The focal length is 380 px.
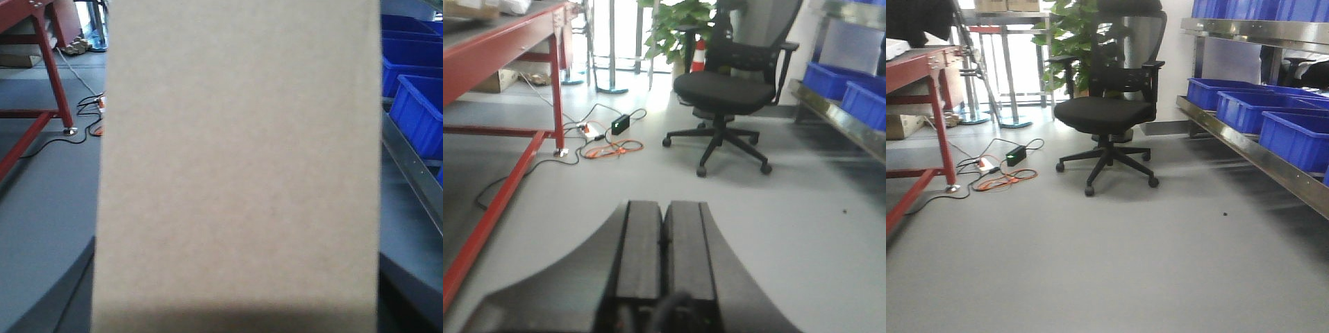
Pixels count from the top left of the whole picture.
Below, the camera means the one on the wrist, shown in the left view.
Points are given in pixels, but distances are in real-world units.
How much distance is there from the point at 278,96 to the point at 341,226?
0.027 meters

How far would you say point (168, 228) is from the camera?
0.237 feet

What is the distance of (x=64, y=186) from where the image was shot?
1533 mm

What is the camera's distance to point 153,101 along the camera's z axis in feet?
0.239

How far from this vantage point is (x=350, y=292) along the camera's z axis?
0.072 meters

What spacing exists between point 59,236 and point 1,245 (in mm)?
182

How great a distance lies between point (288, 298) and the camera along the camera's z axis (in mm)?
71

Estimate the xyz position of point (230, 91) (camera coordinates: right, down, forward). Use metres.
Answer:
(0.002, -0.015, 0.072)

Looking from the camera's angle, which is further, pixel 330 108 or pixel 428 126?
pixel 428 126

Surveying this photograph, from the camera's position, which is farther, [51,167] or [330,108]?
[51,167]

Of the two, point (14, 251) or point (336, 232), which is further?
point (14, 251)

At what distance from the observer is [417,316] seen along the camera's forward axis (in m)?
0.070

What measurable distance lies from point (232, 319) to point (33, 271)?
125.2 cm

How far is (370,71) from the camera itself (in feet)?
0.233

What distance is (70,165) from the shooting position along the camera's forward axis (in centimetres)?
167.4

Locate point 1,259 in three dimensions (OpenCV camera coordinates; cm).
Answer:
(-68.4, 28.9, 118.6)
